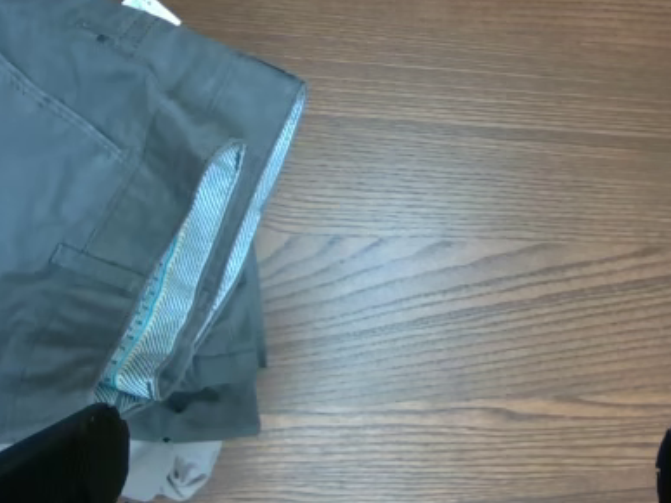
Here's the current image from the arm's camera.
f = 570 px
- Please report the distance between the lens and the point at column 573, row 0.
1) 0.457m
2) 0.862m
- 1)
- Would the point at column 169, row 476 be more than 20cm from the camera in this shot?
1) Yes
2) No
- 1)
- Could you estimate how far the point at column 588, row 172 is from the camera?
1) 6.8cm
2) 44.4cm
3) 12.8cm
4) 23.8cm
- 2)
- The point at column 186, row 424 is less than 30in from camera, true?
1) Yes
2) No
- 1)
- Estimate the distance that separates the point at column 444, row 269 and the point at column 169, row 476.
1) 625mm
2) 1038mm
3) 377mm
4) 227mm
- 4)
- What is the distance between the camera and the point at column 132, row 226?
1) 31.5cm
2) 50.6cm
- 1)
